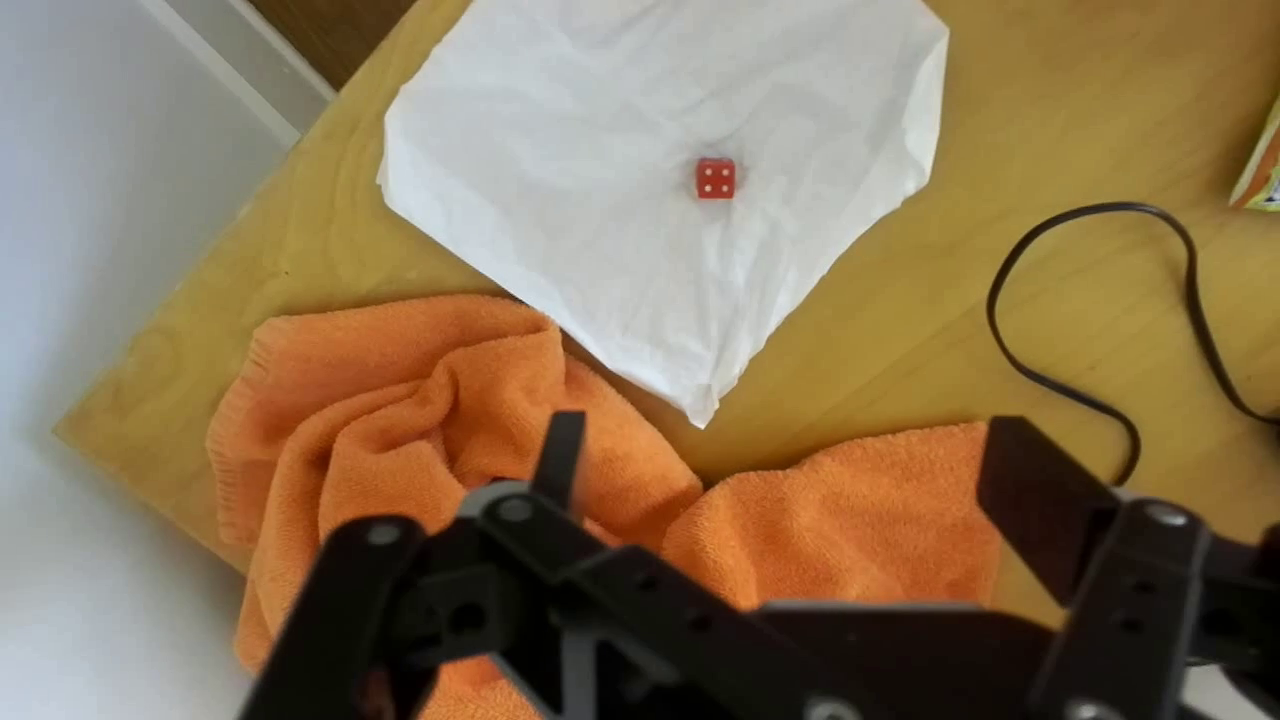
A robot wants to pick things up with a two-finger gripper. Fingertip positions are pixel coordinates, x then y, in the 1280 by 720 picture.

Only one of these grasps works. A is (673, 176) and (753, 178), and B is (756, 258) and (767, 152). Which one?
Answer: A

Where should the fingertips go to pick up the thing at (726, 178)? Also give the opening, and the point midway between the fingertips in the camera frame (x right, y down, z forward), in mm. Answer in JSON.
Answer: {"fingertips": [[667, 172], [756, 181]], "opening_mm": 39, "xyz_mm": [30, -81, 322]}

